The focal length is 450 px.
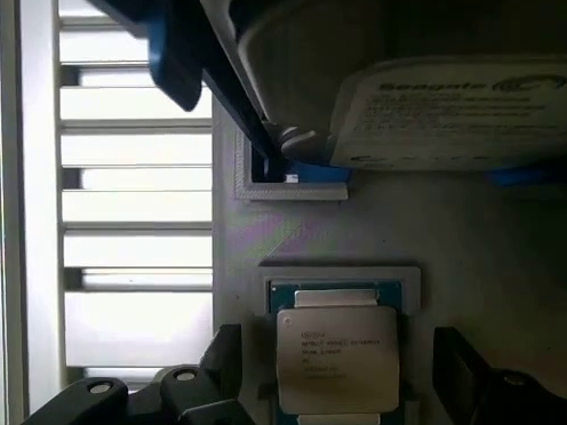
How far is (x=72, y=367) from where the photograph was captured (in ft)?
0.601

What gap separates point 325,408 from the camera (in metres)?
0.155

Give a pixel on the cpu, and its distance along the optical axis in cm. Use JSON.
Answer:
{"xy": [337, 358], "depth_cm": 15.4}

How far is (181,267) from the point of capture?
17.9 centimetres

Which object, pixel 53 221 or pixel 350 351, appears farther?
pixel 53 221

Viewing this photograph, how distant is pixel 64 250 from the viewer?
182 millimetres

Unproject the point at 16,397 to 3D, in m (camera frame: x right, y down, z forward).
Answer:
(-0.107, 0.074, 0.184)

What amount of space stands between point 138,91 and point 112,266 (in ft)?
0.229

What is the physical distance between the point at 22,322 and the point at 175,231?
73mm

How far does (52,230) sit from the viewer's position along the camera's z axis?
0.593 feet

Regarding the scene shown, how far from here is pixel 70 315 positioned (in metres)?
0.182

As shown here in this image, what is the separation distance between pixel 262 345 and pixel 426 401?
2.53 inches

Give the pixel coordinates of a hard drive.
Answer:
(495, 113)

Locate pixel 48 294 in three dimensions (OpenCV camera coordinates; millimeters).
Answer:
(-94, 33, 182)

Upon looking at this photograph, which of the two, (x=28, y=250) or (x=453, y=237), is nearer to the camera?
(x=453, y=237)

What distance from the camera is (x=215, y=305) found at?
0.550ft

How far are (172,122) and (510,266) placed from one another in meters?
0.139

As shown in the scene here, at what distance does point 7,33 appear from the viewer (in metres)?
0.180

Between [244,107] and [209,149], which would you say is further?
[209,149]
